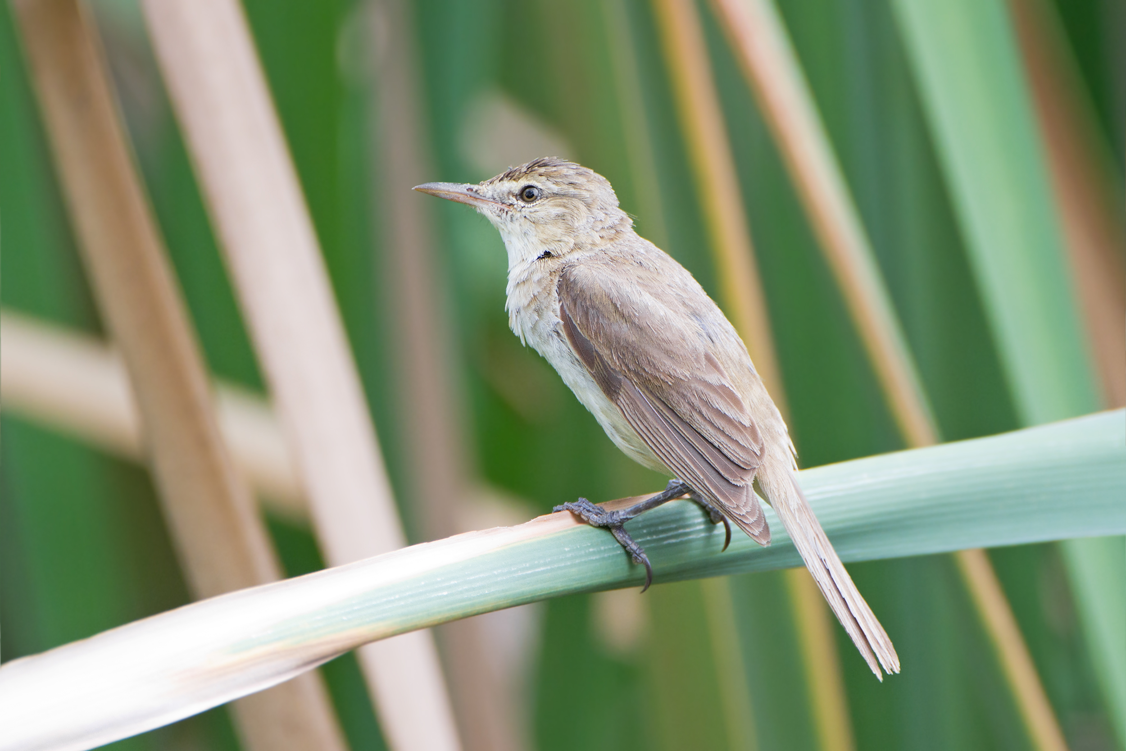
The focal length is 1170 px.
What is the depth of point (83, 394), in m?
0.323
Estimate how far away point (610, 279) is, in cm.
26.9
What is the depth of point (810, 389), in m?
0.265
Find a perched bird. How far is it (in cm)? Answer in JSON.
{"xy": [653, 370], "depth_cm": 25.7}
